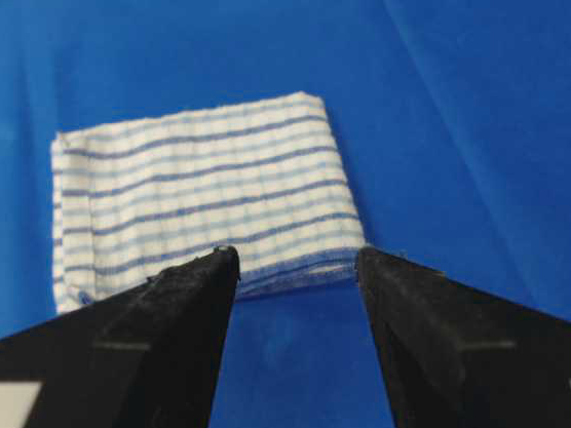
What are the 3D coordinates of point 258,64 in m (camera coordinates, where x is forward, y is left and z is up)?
(0.485, 0.020, 0.108)

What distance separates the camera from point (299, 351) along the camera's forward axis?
0.360 m

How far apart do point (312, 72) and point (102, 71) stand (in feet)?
0.496

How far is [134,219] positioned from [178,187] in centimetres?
3.4

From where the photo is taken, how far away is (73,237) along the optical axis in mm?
395

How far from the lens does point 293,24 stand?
50.9cm

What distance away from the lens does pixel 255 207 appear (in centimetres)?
40.8

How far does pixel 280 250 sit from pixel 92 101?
182mm

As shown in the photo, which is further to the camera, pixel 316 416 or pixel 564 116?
pixel 564 116

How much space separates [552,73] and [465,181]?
0.123 metres

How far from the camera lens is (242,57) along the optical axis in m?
0.489

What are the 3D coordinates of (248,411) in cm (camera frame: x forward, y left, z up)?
(34.2, 1.9, -10.2)

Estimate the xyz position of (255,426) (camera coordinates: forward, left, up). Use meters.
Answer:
(0.337, 0.015, -0.108)

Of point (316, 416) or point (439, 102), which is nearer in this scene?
point (316, 416)

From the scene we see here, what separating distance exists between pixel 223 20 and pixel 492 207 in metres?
0.249

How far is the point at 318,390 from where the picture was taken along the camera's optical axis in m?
0.347

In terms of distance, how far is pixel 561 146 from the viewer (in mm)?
436

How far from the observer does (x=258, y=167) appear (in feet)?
1.395

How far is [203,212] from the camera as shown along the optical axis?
40.7 centimetres

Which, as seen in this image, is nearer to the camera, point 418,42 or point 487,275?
point 487,275
